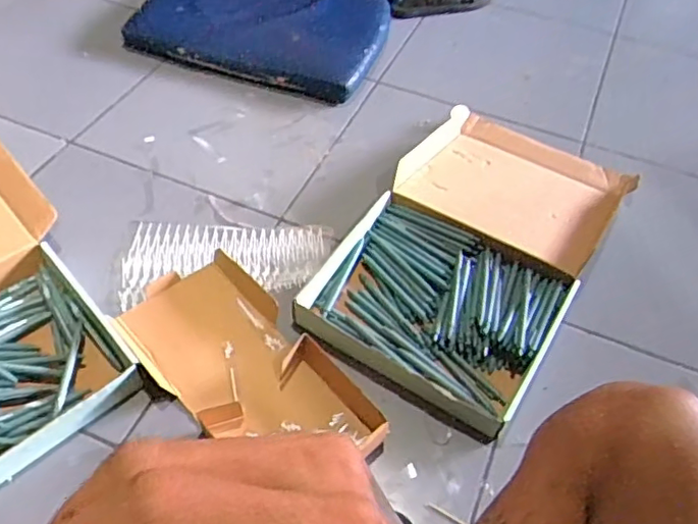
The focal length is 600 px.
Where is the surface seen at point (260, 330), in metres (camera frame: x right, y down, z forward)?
(-0.117, 0.091, 0.794)

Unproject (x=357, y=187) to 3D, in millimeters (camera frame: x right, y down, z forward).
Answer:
(13, -118, 950)

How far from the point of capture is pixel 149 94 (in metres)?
1.07

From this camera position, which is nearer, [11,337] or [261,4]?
[11,337]

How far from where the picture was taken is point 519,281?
2.655 ft

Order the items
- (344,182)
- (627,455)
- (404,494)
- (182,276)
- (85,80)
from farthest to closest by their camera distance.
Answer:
(85,80), (344,182), (182,276), (404,494), (627,455)

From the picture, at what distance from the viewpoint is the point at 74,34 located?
3.817 feet

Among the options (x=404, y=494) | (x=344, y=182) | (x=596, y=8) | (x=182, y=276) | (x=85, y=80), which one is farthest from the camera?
(x=596, y=8)

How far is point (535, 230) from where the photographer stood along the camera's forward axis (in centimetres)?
95.0

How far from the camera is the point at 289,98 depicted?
1087mm

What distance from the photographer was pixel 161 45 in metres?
1.13

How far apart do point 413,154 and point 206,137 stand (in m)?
0.35

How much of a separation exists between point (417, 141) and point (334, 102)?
0.629 ft

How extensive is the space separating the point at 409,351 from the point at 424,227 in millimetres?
195

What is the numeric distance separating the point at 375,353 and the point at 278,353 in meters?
0.13

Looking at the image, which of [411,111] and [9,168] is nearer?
[9,168]

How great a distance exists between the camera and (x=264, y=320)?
0.80 meters

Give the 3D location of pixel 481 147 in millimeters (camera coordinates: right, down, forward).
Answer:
(221, -191, 1005)

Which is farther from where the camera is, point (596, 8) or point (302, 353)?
point (596, 8)

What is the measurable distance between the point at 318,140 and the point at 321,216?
0.18 metres

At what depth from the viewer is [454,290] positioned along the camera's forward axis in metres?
0.81

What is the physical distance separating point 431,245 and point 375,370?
8.16 inches

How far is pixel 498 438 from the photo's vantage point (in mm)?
709
